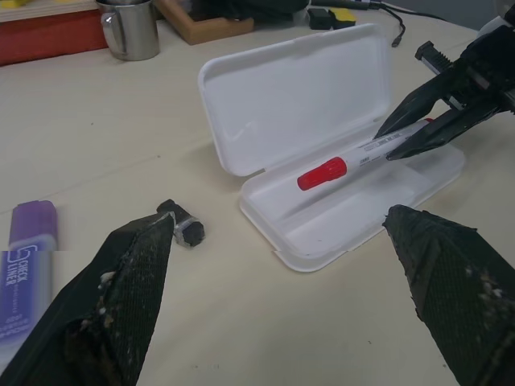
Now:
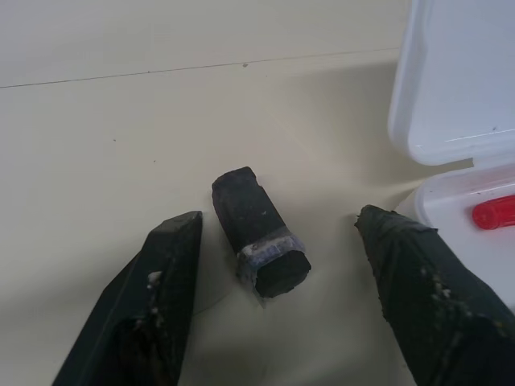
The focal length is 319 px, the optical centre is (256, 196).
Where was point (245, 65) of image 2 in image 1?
[158, 156]
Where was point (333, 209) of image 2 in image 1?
[215, 206]
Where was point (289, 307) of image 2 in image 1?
[202, 248]
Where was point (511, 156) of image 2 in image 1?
[289, 160]
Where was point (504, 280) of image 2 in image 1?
[295, 212]
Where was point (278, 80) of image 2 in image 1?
[178, 156]
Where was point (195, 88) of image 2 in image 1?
[135, 172]
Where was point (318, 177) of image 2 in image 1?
[205, 195]
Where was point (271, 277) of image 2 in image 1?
[188, 234]
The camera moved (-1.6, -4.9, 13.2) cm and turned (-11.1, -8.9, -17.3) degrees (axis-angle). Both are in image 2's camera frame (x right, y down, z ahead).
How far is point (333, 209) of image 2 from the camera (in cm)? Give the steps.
In image 1: (215, 206)
Lens distortion: small
With the camera's turn undone = (215, 206) rotated by (11.1, 8.9, 17.3) degrees = (272, 139)
Disparity in y = 139 - 209 = -70 px
Pixels from centre = 139 - 196 = -57 px
Depth = (focal length · move down - pixels from centre · move ahead) / disparity = (319 · (-4.9) - (-57) · 13.2) / (-70) = (-1563.1 - (-752.4)) / (-70) = -810.7 / (-70) = 11.6 cm
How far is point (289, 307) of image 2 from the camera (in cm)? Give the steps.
In image 1: (202, 248)
Lens distortion: small
With the camera's turn undone = (202, 248) rotated by (11.1, 8.9, 17.3) degrees = (248, 176)
Disparity in y = 176 - 307 = -131 px
Pixels from centre = 176 - 196 = -20 px
Depth = (focal length · move down - pixels from centre · move ahead) / disparity = (319 · (-4.9) - (-20) · 13.2) / (-131) = (-1563.1 - (-264)) / (-131) = -1299.1 / (-131) = 9.9 cm
